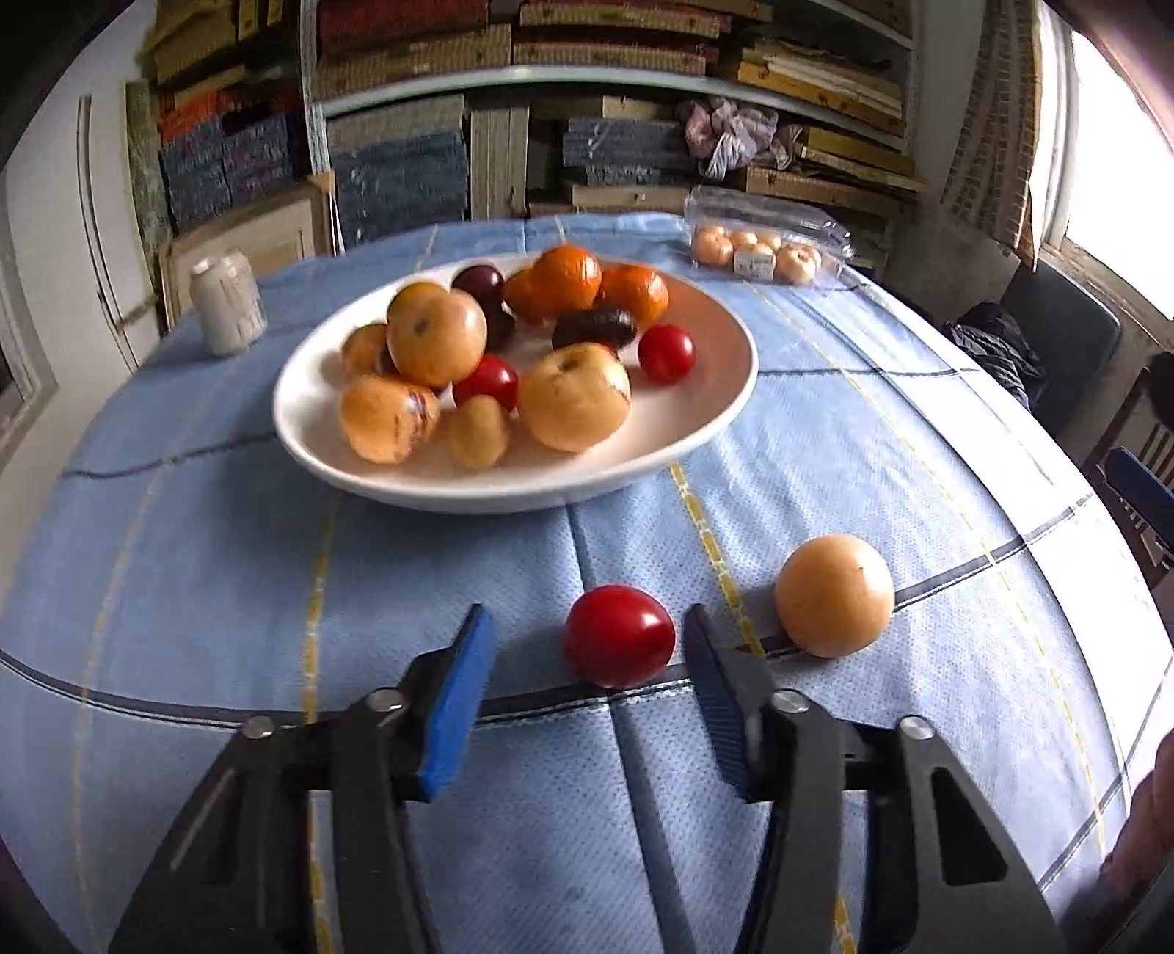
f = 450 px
Estimate the distance from the camera to the small red fruit at (x=495, y=379). I need it in centimetres. Number only. -> 19
How wide is the red tomato at (x=621, y=637), so I know how far to open the claw? I need it in centimetres. Number only. -> 3
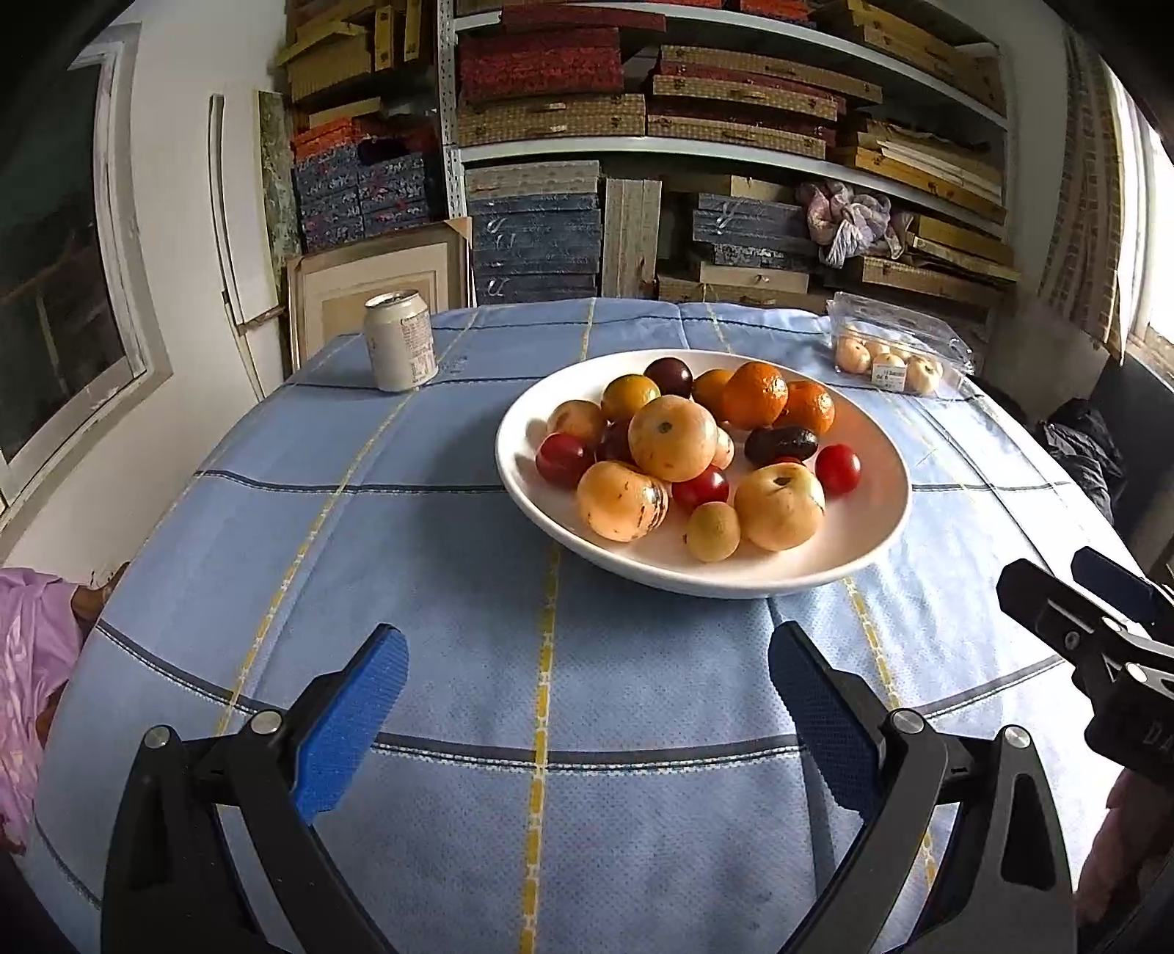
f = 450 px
Estimate the distance from the camera to the pale round fruit at (x=670, y=432). I need it in centimetres. Number only. -> 21
How wide is the pale round fruit at (x=670, y=432), so I know how far to open the claw? I need it in centimetres. Number only. -> 4
